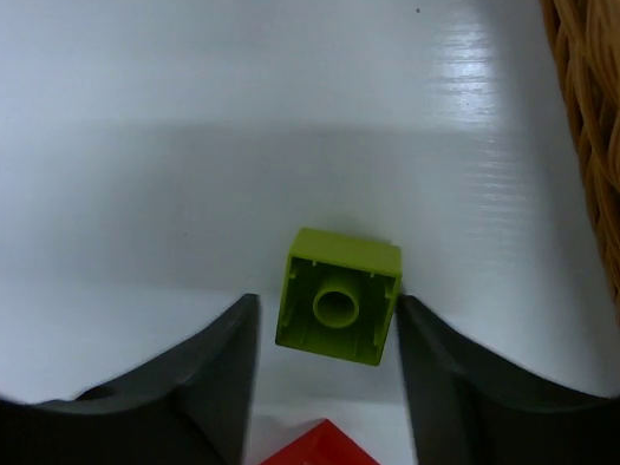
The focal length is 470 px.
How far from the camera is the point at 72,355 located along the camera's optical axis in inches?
7.19

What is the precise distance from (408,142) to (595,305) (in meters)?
0.08

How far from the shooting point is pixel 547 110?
122 millimetres

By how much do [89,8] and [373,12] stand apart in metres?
0.08

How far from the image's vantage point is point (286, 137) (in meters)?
0.14

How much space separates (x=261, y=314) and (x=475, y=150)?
0.287 ft

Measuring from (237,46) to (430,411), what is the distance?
0.348 ft

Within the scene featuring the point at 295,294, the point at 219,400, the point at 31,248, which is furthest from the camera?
the point at 31,248

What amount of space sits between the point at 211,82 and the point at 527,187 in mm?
96

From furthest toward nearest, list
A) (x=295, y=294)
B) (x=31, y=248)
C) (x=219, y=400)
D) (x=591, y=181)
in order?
(x=31, y=248)
(x=295, y=294)
(x=591, y=181)
(x=219, y=400)

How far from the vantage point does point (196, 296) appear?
163mm

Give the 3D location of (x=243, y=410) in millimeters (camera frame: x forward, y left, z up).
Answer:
(120, 17, -46)

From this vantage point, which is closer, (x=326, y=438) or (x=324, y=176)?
(x=324, y=176)

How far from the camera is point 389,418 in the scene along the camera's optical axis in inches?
6.65

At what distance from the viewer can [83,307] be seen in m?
0.17

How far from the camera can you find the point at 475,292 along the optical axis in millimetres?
145

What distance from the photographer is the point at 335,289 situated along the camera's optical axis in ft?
0.43

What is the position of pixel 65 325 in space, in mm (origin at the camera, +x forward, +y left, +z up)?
(178, 91, -35)

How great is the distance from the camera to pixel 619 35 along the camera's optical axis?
0.216ft

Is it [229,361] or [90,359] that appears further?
[90,359]

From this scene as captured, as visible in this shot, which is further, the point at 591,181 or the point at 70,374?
the point at 70,374

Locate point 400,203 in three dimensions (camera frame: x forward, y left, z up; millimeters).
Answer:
(139, -27, 9)

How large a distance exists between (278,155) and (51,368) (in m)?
0.13
